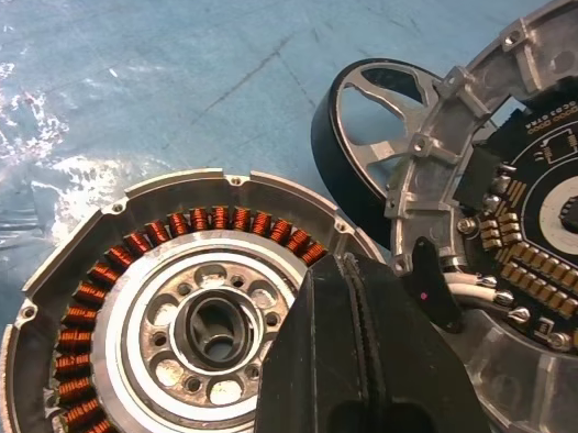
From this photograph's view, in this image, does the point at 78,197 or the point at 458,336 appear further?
the point at 78,197

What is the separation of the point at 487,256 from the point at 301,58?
15.0 cm

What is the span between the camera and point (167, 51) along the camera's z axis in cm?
21.1

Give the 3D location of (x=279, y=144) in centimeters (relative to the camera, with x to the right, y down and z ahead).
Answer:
(-0.4, -3.1, 18.7)

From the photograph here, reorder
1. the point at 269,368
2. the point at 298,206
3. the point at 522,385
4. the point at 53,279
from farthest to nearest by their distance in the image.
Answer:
the point at 298,206 > the point at 53,279 > the point at 522,385 > the point at 269,368

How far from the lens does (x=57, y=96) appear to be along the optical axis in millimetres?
187

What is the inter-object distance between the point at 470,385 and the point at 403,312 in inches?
0.63

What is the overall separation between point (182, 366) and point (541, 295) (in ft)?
0.284

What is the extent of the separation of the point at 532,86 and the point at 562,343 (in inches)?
2.31

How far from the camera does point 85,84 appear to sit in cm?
19.3

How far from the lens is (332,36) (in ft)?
0.760

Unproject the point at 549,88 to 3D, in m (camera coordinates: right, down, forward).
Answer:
(0.061, -0.030, 0.100)

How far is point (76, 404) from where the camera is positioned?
105mm

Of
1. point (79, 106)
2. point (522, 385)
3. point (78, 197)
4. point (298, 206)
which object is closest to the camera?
point (522, 385)

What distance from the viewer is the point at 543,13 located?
100mm

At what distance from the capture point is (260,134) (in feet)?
0.619

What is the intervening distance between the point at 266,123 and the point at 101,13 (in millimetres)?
109

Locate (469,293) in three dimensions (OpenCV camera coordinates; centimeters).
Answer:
(4.3, 1.9, 10.3)

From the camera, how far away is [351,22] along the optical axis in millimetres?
240

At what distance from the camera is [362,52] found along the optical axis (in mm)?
228

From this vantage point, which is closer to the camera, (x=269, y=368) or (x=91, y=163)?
(x=269, y=368)

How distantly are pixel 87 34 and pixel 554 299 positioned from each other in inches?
8.76

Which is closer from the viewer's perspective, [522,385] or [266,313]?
[522,385]
